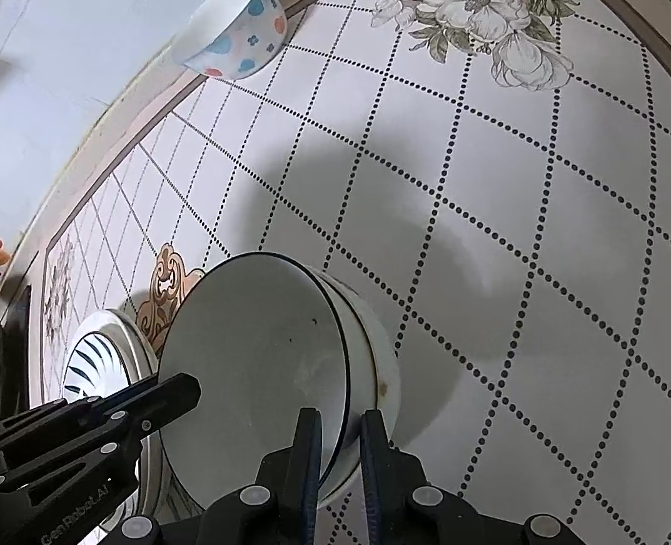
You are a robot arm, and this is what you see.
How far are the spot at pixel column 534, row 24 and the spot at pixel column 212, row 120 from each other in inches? 11.0 inches.
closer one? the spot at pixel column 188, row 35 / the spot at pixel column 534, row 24 The spot at pixel column 534, row 24.
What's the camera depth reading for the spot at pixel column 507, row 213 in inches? 7.0 inches.
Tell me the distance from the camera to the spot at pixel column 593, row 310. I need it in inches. 5.8 inches.
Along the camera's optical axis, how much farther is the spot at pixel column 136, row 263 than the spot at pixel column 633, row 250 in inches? 8.2 inches.
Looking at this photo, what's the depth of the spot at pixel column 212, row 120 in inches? 13.1 inches.
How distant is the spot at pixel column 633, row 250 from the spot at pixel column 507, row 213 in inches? 2.6 inches.
